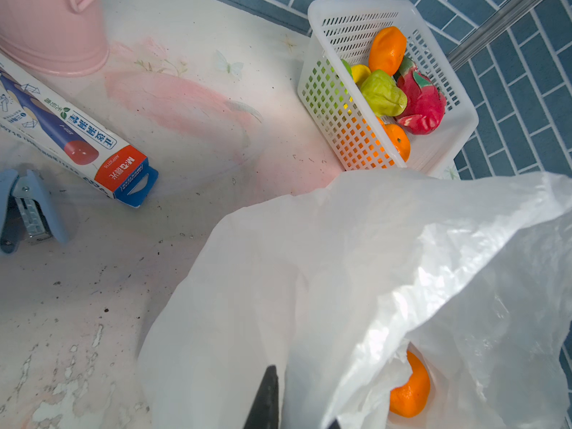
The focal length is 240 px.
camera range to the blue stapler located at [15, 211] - 8 inches
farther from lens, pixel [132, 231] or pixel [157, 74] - pixel [157, 74]
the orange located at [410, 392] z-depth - 10 inches
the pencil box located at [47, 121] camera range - 9 inches
